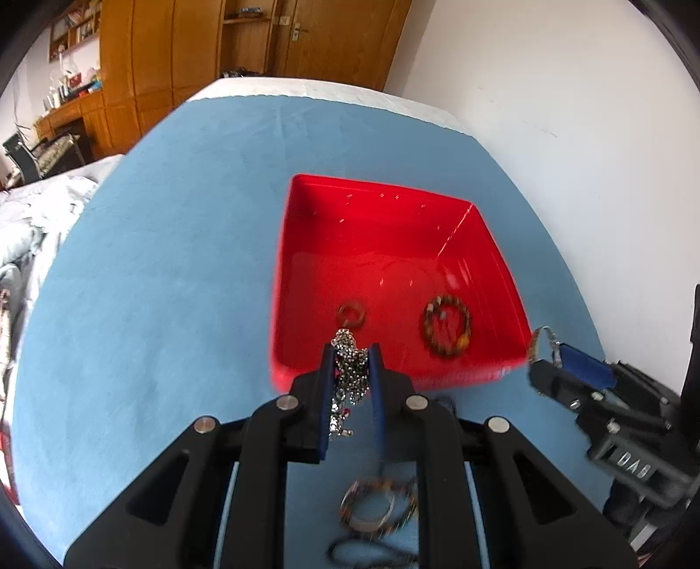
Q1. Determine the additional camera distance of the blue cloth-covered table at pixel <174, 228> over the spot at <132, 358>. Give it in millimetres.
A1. Around 92 mm.

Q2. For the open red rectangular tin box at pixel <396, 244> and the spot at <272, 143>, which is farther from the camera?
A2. The spot at <272, 143>.

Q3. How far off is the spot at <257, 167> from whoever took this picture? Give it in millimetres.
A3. Around 371 mm.

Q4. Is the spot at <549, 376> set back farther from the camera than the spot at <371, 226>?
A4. No.

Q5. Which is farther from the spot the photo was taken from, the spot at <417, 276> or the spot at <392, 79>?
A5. The spot at <392, 79>.

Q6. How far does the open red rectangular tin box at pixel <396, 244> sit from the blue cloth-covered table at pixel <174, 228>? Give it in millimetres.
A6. Around 282 mm.

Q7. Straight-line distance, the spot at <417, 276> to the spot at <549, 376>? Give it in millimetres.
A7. Around 213 mm.

